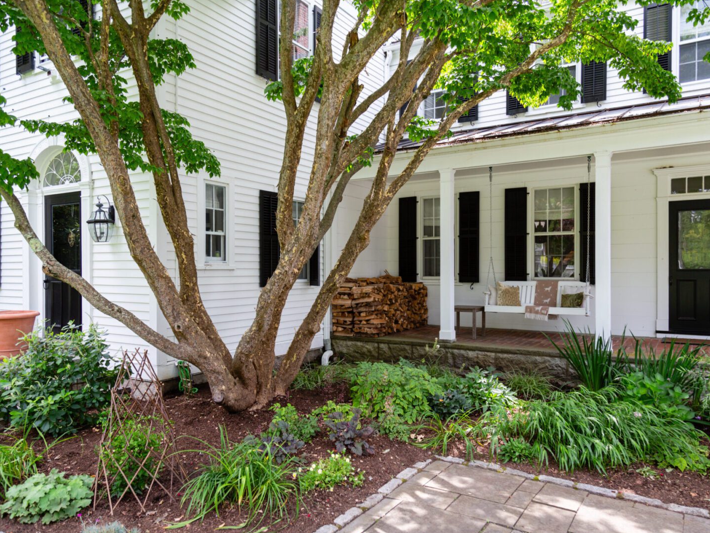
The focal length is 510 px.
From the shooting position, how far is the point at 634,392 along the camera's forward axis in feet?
14.8

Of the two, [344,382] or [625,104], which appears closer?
[344,382]

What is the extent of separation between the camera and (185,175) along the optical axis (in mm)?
6172

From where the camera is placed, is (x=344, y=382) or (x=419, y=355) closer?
(x=344, y=382)

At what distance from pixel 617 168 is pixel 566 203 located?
89cm

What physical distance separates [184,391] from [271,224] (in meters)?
2.60

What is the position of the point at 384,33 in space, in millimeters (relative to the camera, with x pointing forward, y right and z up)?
(4368, 253, 2010)

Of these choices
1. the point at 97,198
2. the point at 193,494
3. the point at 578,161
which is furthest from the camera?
the point at 578,161

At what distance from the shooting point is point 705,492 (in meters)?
3.51

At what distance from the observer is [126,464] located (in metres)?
3.50

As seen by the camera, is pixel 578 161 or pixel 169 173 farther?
pixel 578 161

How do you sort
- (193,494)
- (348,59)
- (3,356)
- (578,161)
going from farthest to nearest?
(578,161)
(3,356)
(348,59)
(193,494)

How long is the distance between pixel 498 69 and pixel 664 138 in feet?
7.53

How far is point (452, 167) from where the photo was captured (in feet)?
23.3

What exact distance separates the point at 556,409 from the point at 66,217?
649cm

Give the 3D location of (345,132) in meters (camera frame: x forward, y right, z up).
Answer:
(5.02, -0.10, 1.33)

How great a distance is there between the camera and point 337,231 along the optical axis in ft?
27.5

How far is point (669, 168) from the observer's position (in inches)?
287

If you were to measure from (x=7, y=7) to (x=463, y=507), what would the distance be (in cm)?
577

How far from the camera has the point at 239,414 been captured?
4802 mm

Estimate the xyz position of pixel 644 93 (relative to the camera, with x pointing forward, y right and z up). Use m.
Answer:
(7.60, 4.38, 2.62)

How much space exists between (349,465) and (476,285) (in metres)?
5.66

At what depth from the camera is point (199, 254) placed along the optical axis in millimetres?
6256
